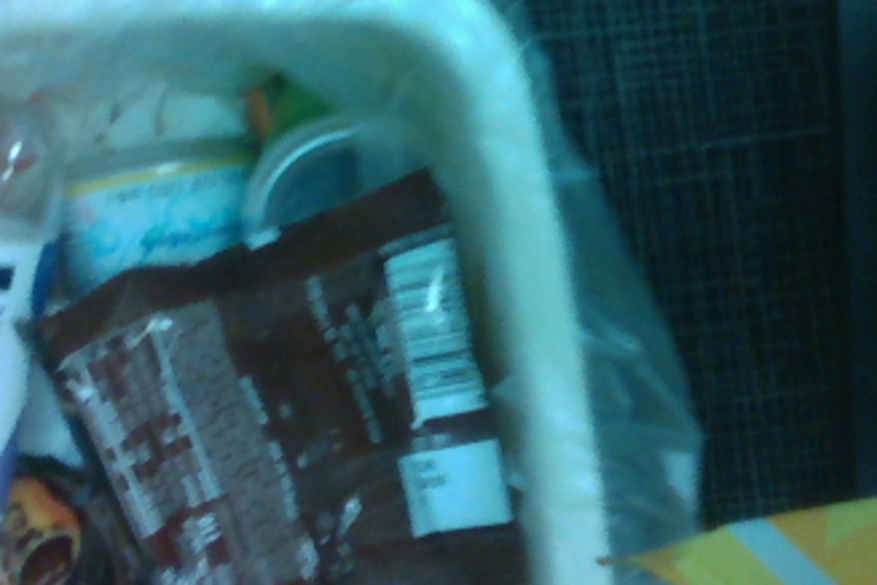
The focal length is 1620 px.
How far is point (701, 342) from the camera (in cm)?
77.0
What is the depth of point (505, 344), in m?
0.372
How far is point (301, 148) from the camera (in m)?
0.405
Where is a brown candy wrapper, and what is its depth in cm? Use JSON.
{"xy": [277, 398], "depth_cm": 39.8}
